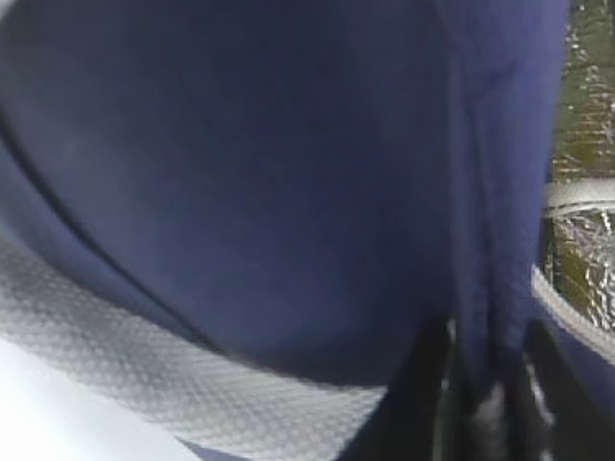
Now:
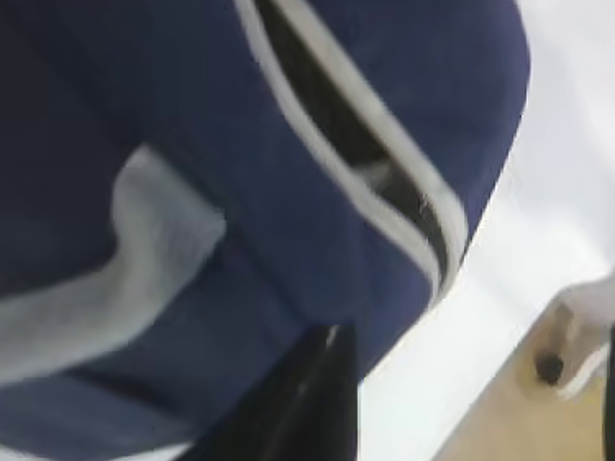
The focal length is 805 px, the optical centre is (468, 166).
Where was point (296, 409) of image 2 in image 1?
on the gripper
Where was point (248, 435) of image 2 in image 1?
on the gripper
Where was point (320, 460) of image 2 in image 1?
on the gripper
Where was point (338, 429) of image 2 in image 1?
on the gripper
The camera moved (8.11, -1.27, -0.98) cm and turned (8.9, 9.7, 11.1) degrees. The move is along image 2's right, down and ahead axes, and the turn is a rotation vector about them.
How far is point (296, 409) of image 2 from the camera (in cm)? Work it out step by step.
In image 1: it moves with the camera, so can't triangulate
Estimated depth ~ 9.0 cm
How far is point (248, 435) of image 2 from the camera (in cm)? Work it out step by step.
In image 1: it moves with the camera, so can't triangulate
Estimated depth ~ 8.5 cm
